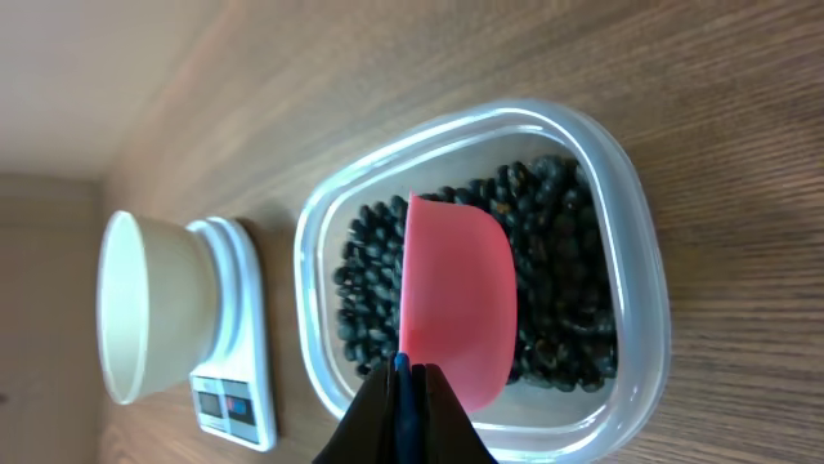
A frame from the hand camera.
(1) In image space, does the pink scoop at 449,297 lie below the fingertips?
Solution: No.
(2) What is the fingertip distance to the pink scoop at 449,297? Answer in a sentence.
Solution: The distance separating the pink scoop at 449,297 from the fingertips is 3.3 cm.
